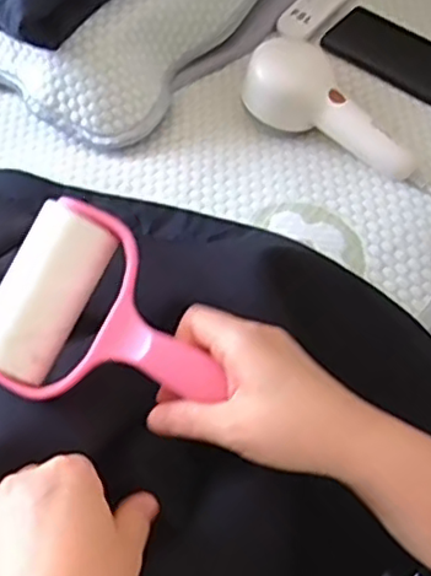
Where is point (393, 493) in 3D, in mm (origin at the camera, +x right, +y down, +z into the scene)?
(89, 104, 355)

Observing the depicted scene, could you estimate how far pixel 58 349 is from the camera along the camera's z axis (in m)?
0.41

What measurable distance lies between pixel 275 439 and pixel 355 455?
41mm

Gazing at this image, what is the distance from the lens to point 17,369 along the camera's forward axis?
407 mm

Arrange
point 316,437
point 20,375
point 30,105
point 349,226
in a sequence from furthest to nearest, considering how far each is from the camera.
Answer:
point 30,105
point 349,226
point 20,375
point 316,437

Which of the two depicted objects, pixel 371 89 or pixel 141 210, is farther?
pixel 371 89

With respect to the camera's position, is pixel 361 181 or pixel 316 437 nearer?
pixel 316 437

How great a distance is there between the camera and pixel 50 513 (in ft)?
1.01

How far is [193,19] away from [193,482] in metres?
0.46

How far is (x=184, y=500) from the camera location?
40.7 cm

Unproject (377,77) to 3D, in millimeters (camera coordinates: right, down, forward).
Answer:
(154, -198, 710)

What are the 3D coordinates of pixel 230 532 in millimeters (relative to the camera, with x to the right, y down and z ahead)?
(8, 142, 405)

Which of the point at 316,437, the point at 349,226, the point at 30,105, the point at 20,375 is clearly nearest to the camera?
the point at 316,437

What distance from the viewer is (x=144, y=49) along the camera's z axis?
2.199ft

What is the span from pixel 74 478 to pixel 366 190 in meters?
0.40

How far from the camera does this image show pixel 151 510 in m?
0.38

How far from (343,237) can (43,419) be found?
0.30m

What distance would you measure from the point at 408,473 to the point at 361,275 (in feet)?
0.82

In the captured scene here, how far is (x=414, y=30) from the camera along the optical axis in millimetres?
745

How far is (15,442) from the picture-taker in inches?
16.04

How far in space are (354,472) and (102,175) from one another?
391 millimetres

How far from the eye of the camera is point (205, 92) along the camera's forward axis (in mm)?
718

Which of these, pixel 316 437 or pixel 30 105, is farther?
pixel 30 105
